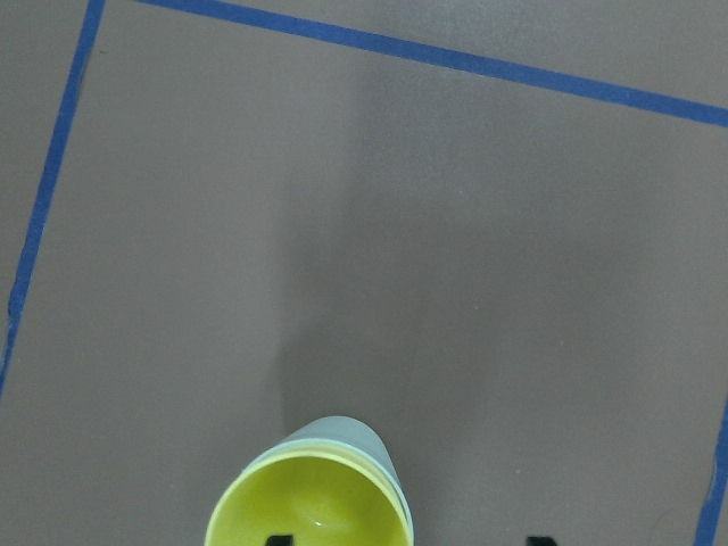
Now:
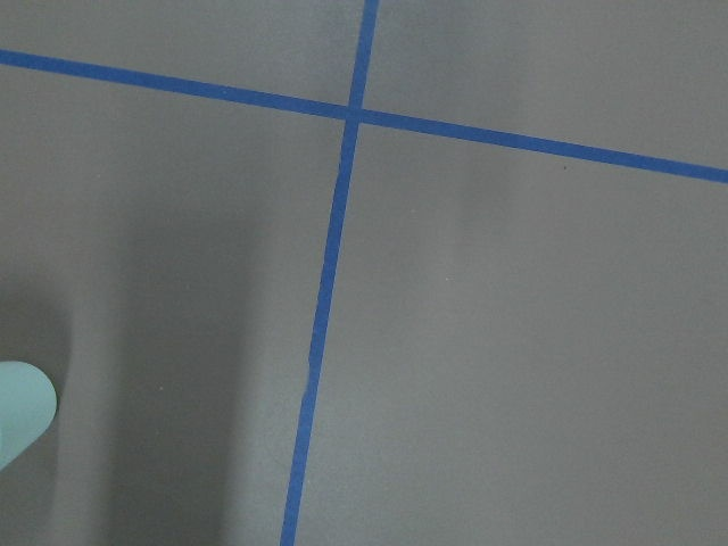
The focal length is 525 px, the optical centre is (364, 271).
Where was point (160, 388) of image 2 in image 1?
[517, 469]
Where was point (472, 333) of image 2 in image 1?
out of view
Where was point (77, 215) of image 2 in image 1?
[433, 240]
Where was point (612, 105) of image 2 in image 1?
out of view
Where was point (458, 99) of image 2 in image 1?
out of view
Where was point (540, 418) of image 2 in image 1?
out of view
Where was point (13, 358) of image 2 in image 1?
[339, 411]
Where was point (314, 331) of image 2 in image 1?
[723, 416]
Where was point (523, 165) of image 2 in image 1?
out of view
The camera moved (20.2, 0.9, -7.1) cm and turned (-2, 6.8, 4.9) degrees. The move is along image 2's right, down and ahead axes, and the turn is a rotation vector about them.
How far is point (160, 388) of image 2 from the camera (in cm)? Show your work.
Same point in image 1: (517, 469)
Lens distortion: small
Without the rotation = (517, 469) rotated by (2, -6.8, -4.9) degrees = (465, 433)
Disparity in x = 465 − 160 = 305 px
Pixels from centre = 465 − 364 = 101 px
Depth = (focal length × move right − pixels from centre × move ahead) / disparity = (525 × 20.2 − 101 × (-7.1)) / 305 = (10605 − (-717.1)) / 305 = 11322.1 / 305 = 37.1 cm
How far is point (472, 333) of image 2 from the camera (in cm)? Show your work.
Same point in image 1: out of view, so can't triangulate
Estimated depth ≈ 38.6 cm
